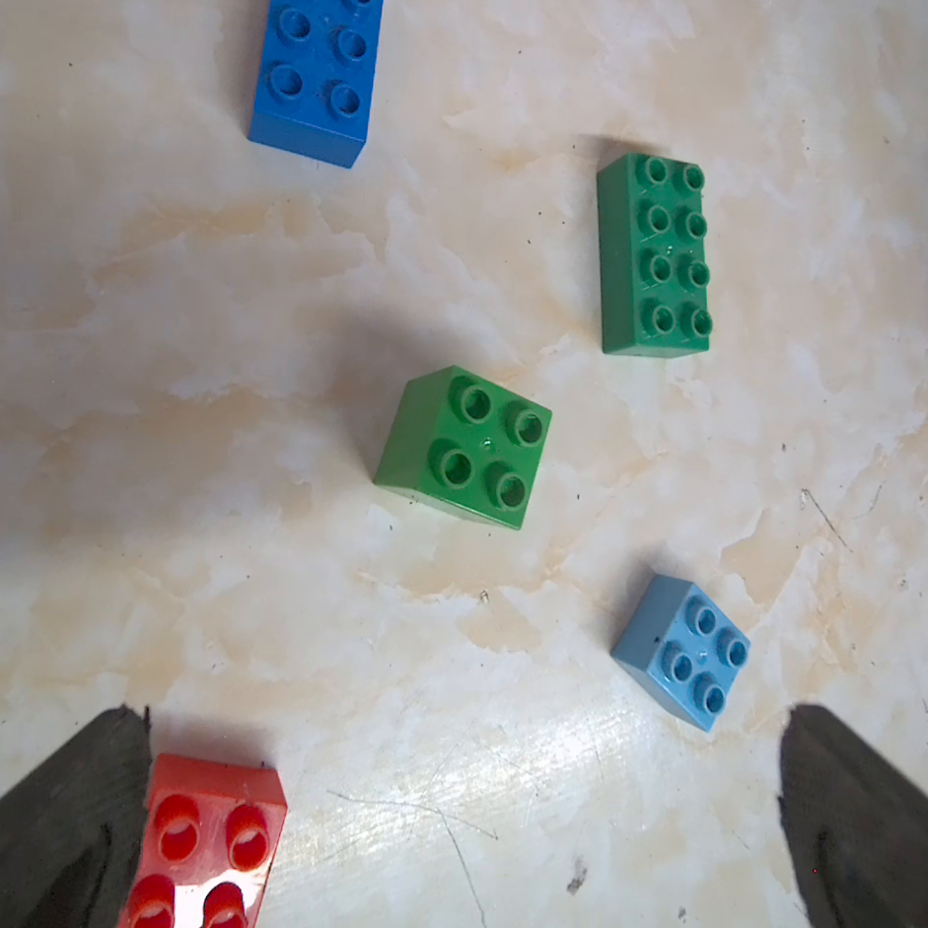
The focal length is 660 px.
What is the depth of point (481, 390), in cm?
16.8
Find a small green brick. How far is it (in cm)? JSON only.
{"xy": [464, 442], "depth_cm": 16.8}
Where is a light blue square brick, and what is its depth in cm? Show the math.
Pixel: (681, 648)
Edge pixels: (631, 619), (735, 678)
Size in the image = sqrt((735 - 631)**2 + (678 - 619)**2) = 120 px
Actual size ~ 3.7 cm
Distance = focal length * actual size / size in the image = 660 * 3.7 / 120 = 20.4 cm
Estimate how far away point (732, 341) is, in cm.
25.8
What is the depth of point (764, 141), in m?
0.277
